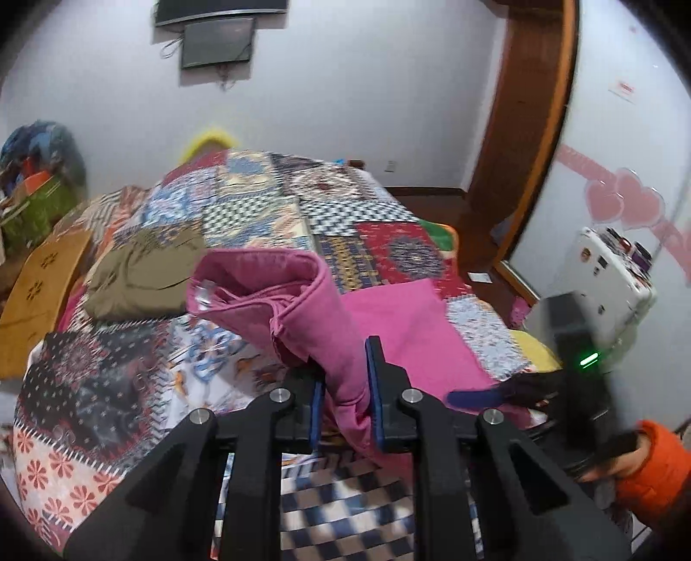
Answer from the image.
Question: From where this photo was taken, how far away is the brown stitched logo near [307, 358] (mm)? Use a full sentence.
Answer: I don't see the brown stitched logo anywhere in the frame.

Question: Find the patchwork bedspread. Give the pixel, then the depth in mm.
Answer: [376, 233], 498 millimeters

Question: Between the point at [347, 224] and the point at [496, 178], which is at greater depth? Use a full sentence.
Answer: Of the pair the point at [347, 224] and the point at [496, 178], the one farther out is the point at [496, 178].

